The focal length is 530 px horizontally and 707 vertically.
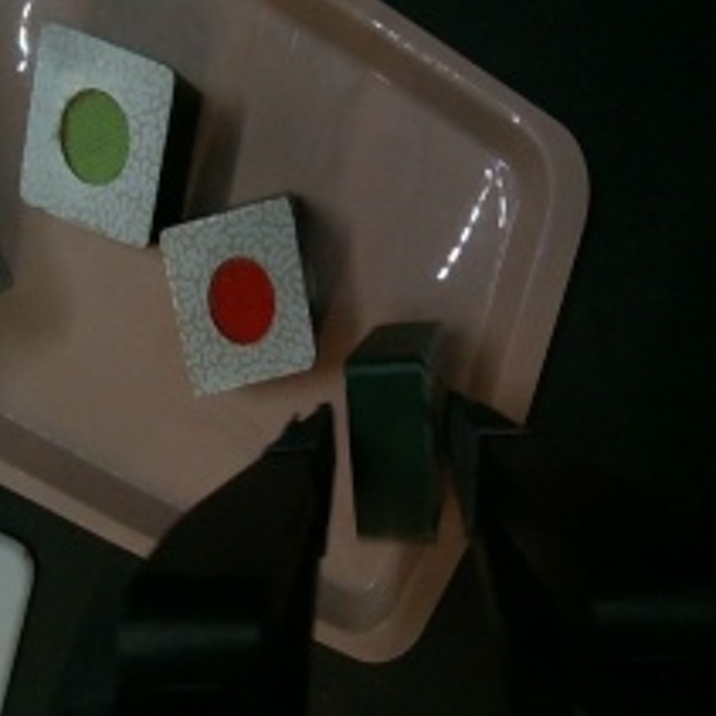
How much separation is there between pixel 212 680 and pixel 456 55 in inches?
5.25

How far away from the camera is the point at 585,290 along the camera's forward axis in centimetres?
17.1

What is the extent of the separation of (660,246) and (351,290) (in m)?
0.099

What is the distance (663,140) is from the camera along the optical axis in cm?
16.1

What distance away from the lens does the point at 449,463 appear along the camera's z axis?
5.80 inches

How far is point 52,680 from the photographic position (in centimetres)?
20.7

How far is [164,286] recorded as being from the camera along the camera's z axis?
0.577ft

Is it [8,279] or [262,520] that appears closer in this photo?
[262,520]

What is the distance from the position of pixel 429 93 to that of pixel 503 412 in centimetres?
7.6

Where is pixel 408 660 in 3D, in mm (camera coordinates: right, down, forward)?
(19, 85, 198)

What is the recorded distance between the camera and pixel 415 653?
197 mm

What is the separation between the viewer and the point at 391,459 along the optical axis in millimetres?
127

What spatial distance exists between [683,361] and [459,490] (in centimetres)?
9.5

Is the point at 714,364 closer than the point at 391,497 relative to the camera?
No

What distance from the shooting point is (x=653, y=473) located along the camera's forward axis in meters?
0.182

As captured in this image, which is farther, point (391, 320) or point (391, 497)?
point (391, 320)

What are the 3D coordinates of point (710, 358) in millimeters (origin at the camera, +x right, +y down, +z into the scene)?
(118, 0, 173)

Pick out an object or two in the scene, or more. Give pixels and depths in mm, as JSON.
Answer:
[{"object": "pink tray", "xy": [442, 134], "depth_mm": 162}]
